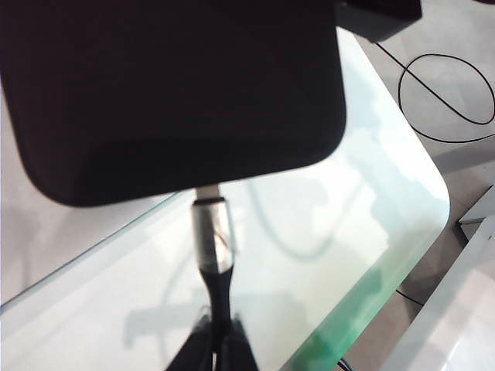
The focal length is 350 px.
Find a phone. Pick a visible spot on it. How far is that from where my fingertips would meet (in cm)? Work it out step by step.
Where the fingertips would meet: at (219, 327), depth: about 9.5 cm
Phone: at (171, 93), depth: about 7.6 cm
Ahead = object depth - fingertip depth = 7.6 - 9.5 = -1.9 cm
Right of the fingertips: about -0.9 cm
Down from the fingertips: about -5.8 cm
Total distance = sqrt(ahead^2 + right^2 + down^2) = sqrt((-1.9)^2 + (-0.9)^2 + (-5.8)^2) = 6.2 cm
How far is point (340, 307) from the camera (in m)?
0.309
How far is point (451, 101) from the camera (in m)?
1.534
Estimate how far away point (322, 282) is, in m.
0.306
